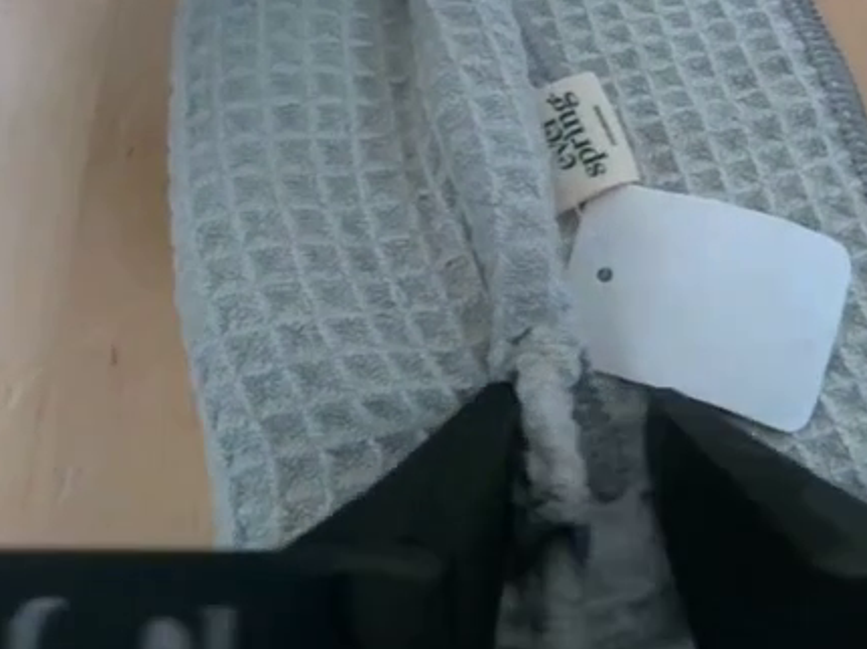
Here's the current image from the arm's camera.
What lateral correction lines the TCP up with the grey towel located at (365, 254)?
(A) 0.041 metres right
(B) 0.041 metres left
B
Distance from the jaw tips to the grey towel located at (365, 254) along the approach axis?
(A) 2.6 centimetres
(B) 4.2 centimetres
A
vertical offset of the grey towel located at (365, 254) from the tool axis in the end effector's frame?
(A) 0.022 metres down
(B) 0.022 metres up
B
